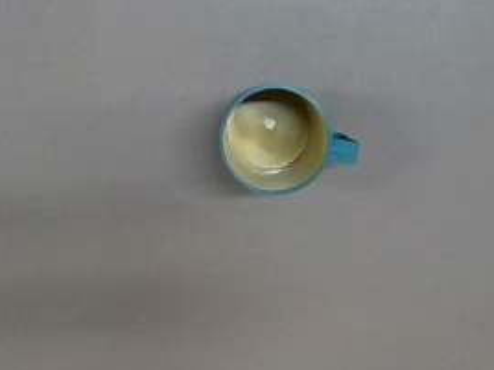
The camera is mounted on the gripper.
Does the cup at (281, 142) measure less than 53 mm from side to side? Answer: no
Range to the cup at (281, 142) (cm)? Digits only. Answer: 61.7
